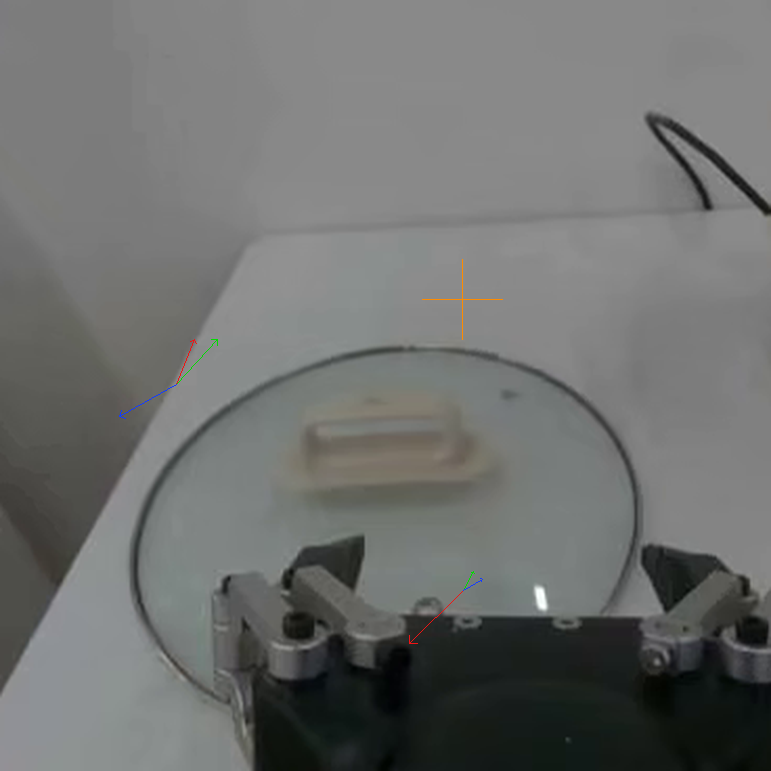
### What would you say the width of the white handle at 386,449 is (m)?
0.050 meters

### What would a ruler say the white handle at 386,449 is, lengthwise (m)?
0.096 meters

